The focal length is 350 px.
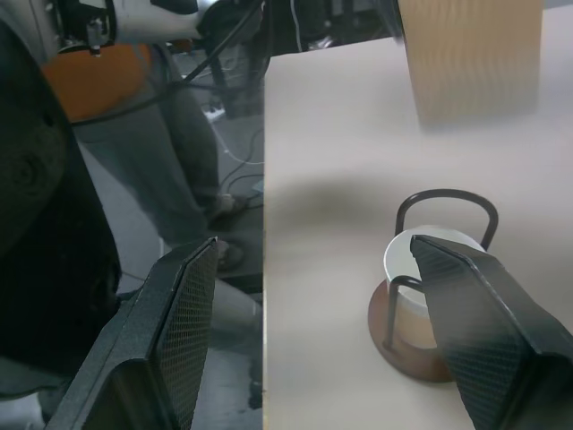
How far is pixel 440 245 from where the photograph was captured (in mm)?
90

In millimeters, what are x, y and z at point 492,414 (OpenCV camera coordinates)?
(41, 38, 67)

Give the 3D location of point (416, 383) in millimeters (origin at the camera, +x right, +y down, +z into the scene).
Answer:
(107, 132, 275)

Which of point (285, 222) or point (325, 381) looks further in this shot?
point (285, 222)

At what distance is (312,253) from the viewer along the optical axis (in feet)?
1.248

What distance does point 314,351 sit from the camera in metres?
0.309

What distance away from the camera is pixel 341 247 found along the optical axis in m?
0.378

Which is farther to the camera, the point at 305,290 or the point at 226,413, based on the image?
the point at 226,413

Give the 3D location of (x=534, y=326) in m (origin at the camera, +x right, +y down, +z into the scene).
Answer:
(0.045, 0.020, 0.062)

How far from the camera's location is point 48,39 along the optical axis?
0.914 feet

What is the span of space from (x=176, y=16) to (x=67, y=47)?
9.9cm

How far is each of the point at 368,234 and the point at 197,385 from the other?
326 millimetres

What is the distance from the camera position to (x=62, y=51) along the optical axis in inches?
11.73

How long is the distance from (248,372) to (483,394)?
99.6cm

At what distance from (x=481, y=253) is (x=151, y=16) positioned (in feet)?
1.136

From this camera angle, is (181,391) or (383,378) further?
(383,378)

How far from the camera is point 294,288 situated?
357 mm

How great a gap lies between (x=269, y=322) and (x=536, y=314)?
289mm

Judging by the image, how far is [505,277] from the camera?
0.072 m

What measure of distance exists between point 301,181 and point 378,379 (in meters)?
0.256

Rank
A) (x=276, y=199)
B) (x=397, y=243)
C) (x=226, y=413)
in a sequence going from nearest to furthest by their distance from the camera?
1. (x=397, y=243)
2. (x=276, y=199)
3. (x=226, y=413)

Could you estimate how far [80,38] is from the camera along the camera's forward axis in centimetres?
30.0

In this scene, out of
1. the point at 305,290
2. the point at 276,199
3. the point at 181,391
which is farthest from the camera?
the point at 276,199
